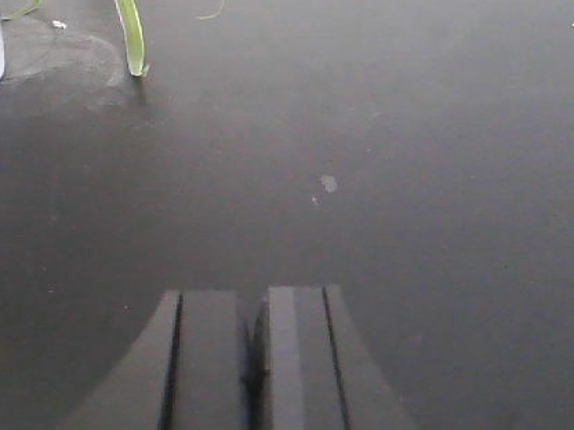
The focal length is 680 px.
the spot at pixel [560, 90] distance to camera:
43.9 cm
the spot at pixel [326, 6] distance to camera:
54.9 cm
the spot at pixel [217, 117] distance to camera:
41.6 cm
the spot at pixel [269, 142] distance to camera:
39.4 cm
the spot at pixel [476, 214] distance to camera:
34.5 cm
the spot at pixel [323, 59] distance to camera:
47.5 cm
